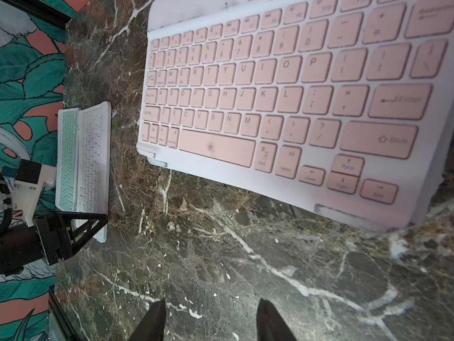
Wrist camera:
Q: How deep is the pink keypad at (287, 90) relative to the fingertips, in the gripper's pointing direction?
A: 7.9 cm
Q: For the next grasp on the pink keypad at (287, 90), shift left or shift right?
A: Right
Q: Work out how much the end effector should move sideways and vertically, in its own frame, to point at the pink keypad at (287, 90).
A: 4.6 cm to the right and 7.9 cm up
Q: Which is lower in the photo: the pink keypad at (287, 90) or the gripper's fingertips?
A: The gripper's fingertips
